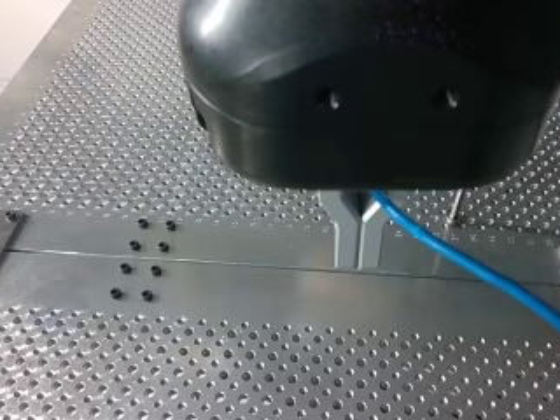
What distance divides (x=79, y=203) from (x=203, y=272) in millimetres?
175

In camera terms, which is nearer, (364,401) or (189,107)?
(364,401)

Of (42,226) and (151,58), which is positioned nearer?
(42,226)

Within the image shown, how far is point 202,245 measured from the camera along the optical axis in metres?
0.565

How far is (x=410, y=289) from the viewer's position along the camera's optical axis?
1.703 feet

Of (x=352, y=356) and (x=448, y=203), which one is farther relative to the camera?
(x=448, y=203)

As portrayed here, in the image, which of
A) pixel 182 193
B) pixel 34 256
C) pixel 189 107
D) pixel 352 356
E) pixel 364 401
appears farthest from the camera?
pixel 189 107

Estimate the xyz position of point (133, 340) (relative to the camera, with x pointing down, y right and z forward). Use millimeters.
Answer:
(119, -133, 493)

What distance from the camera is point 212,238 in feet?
1.873

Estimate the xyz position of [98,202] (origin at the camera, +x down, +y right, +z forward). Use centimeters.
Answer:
(-0.8, -20.2, 61.4)

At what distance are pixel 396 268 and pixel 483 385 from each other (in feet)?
0.461

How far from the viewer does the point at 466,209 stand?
58.9 centimetres

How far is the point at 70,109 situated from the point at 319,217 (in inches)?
14.81

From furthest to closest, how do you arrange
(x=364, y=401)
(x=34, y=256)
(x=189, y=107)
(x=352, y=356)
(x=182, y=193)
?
(x=189, y=107), (x=182, y=193), (x=34, y=256), (x=352, y=356), (x=364, y=401)

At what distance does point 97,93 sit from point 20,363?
39.7 cm

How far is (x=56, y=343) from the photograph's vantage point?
0.493m

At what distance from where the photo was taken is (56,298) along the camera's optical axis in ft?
1.730

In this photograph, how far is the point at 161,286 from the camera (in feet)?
1.747

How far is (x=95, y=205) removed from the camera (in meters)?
0.610

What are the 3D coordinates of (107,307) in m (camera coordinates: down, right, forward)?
(0.093, -0.164, 0.519)

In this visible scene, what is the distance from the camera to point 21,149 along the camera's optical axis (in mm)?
677

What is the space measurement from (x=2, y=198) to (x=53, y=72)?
247 millimetres

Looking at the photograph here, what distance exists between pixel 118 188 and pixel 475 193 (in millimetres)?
412
